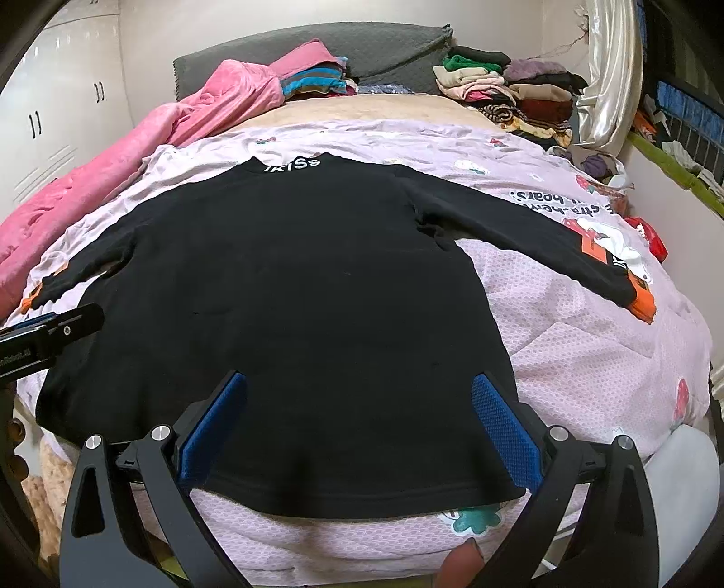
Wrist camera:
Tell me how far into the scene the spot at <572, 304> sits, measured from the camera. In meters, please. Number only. 0.196
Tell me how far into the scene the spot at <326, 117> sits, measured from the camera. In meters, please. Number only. 0.838
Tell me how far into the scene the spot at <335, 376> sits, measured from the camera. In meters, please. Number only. 0.167
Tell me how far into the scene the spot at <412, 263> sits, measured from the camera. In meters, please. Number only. 0.236
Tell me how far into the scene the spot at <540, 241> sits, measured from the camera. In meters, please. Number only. 0.253
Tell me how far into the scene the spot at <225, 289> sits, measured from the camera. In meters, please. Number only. 0.219
